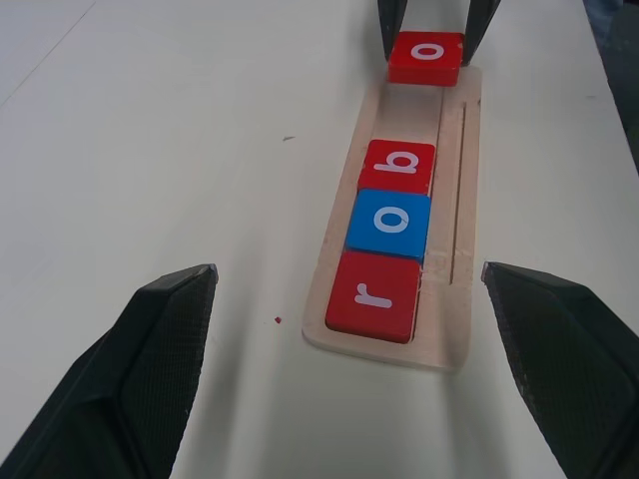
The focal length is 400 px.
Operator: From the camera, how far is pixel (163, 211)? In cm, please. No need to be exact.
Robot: 18
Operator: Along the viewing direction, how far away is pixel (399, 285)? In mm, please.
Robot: 134
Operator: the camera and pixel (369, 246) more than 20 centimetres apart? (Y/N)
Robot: N
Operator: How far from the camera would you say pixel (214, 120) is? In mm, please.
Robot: 215
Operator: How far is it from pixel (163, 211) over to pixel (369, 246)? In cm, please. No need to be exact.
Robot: 10
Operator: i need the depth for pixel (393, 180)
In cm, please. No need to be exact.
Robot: 16
